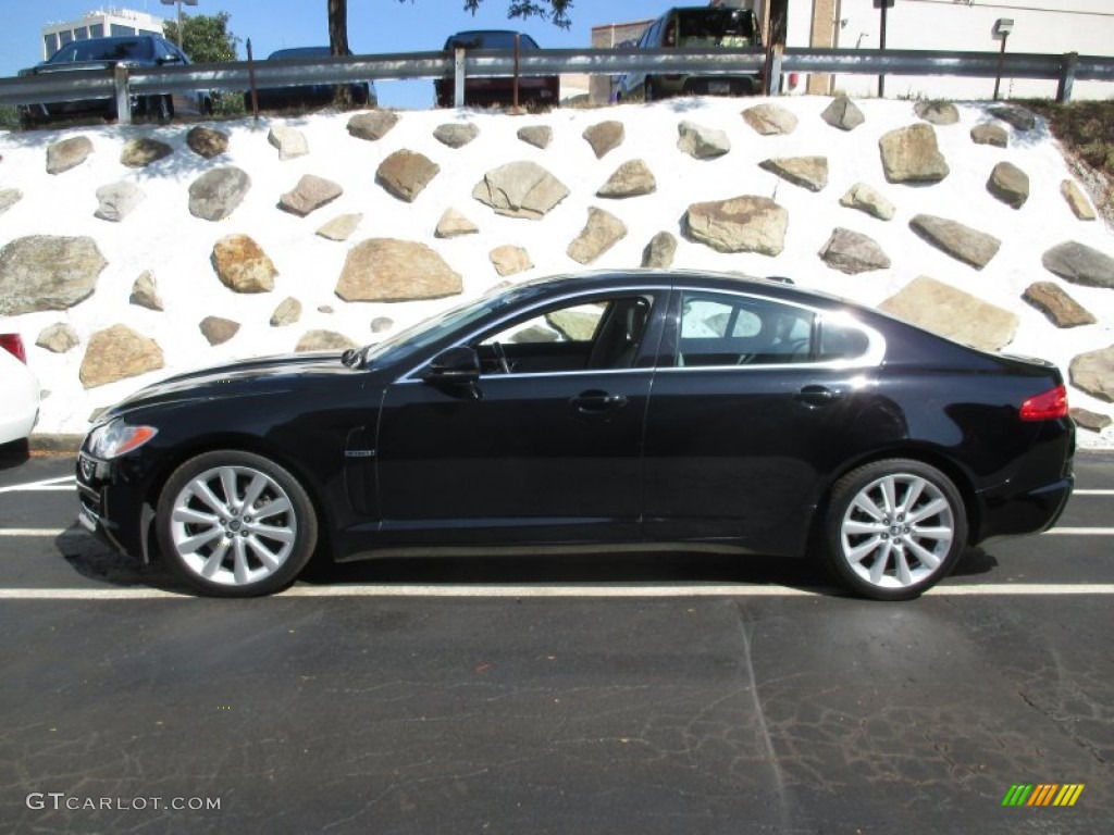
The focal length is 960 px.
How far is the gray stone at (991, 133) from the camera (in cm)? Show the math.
Endpoints: (970, 131), (1008, 137)
True span ≈ 40.4 cm
Apparent span = √((1008 − 970)² + (137 − 131)²) = 38 px
Distance = focal length × true span / apparent span = 960 × 40.4 / 38 = 1020.6 cm
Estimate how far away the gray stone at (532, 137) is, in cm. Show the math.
Endpoints: (517, 136), (552, 136)
True span ≈ 37.4 cm
Apparent span = 552 − 517 = 35 px
Distance = focal length × true span / apparent span = 960 × 37.4 / 35 = 1025.8 cm
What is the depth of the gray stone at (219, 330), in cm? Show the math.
Endpoints: (199, 327), (240, 327)
True span ≈ 38.4 cm
Apparent span = 240 − 199 = 41 px
Distance = focal length × true span / apparent span = 960 × 38.4 / 41 = 899.1 cm
